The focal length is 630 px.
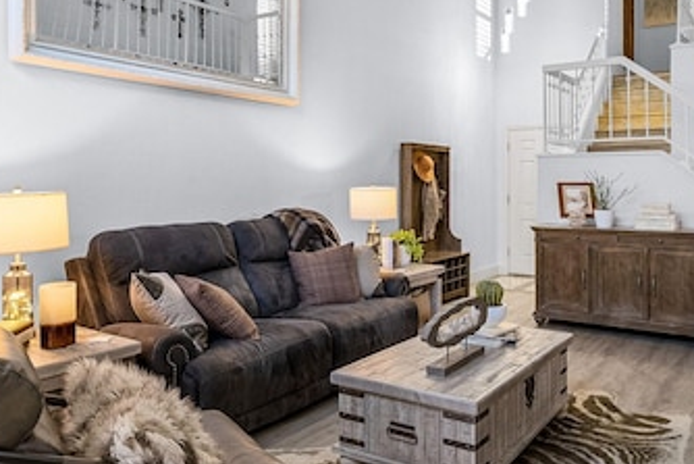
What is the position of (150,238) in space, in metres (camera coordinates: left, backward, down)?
(1.07, -3.48, 0.03)

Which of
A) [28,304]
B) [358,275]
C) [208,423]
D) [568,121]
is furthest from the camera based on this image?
[568,121]

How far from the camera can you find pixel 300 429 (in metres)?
3.28

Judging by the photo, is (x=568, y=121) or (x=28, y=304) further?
(x=568, y=121)

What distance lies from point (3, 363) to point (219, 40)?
3216 mm

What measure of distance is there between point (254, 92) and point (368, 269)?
4.88ft

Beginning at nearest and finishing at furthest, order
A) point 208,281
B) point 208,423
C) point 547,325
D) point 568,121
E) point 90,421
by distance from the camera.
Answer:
point 90,421 < point 208,423 < point 208,281 < point 547,325 < point 568,121

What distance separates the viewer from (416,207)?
6.35 meters

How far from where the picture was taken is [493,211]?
8.02 metres

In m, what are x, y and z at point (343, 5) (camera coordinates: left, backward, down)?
(0.02, -5.37, -1.98)

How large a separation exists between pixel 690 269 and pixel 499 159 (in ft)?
12.0

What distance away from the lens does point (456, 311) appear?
2.74 m

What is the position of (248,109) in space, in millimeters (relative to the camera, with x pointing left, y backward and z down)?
(702, -4487, -889)

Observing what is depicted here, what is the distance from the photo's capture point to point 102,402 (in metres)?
1.71

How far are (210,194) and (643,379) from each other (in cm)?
304

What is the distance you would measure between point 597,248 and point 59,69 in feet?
13.6

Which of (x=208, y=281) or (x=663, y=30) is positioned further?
(x=663, y=30)

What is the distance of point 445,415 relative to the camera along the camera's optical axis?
96.0 inches

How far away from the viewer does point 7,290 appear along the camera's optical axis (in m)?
2.78

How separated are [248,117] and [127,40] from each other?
107cm

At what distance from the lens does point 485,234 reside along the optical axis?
7.78 meters

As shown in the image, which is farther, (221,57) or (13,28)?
(221,57)

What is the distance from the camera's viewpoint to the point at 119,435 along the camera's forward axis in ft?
5.06
